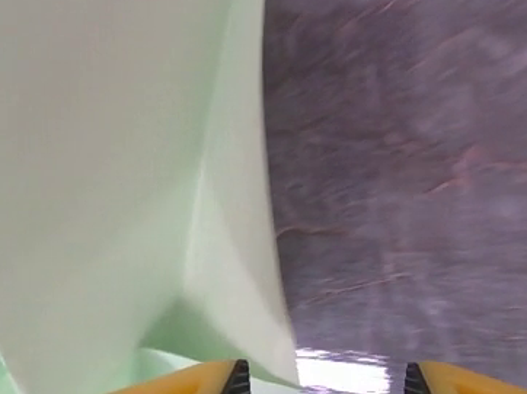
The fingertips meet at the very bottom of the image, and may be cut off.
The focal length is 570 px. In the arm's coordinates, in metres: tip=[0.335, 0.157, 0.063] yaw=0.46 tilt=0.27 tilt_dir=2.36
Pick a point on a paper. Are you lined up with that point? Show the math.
Paper: at (66, 237)
Spot straight below the gripper: (345, 269)
Gap right in the image ≈ -0.053 m
Gap up in the image ≈ 0.019 m
Image right, in the arm's axes = (cos(yaw), sin(yaw)) = (cos(0.46), sin(0.46)) = (0.896, 0.444)
Image up, in the arm's axes = (-sin(yaw), cos(yaw)) = (-0.444, 0.896)
Move = gap right × image right + gap up × image up = -0.053 × (0.896, 0.444) + 0.019 × (-0.444, 0.896) = (-0.056, -0.007) m
New position = tip + move = (0.335, 0.157) + (-0.056, -0.007) = (0.279, 0.150) m
Length of the move = √((-0.056)² + (-0.007)²) = 0.056 m
Lined up (within 0.02 m)? 0.056 ≥ 0.02, so no
